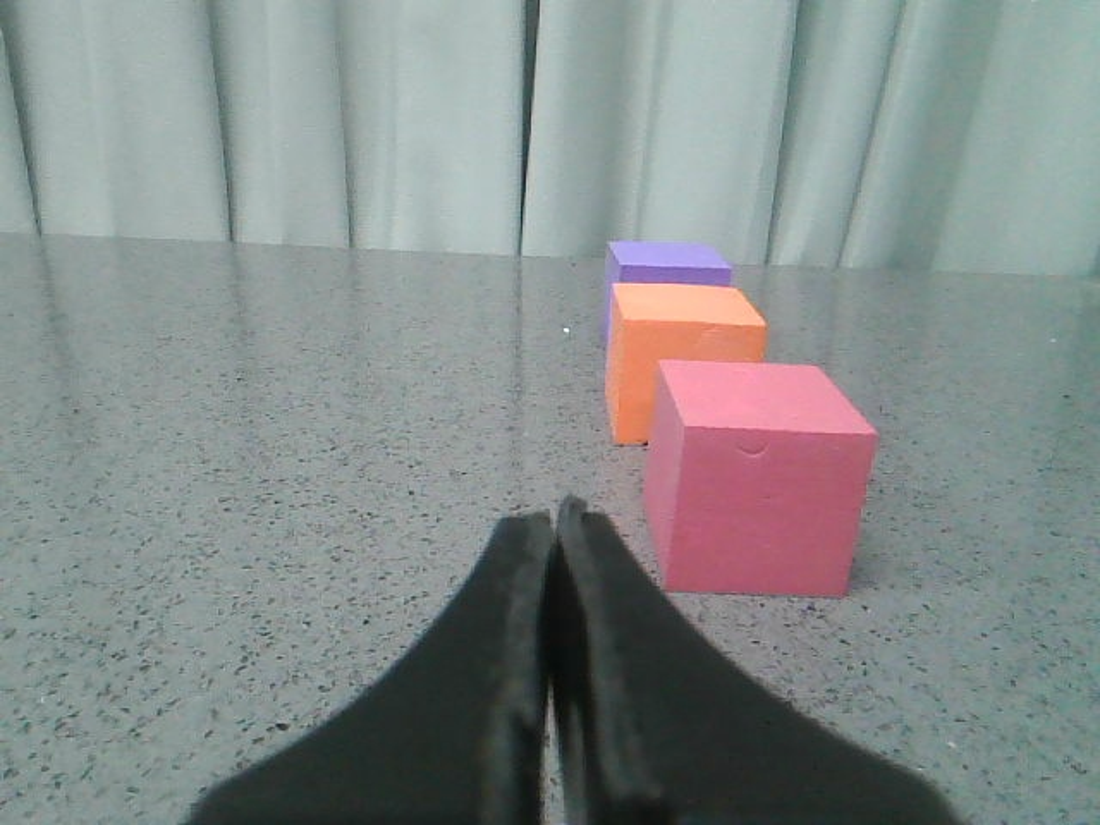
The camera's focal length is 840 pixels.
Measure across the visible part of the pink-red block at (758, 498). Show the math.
Physical span ≈ 8.2 cm
Edge pixels: (754, 593), (764, 363)
Span in the image = √((764 - 754)² + (593 - 363)²) = 230 px
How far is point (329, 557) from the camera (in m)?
0.29
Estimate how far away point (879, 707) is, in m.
0.23
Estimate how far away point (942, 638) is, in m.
0.26
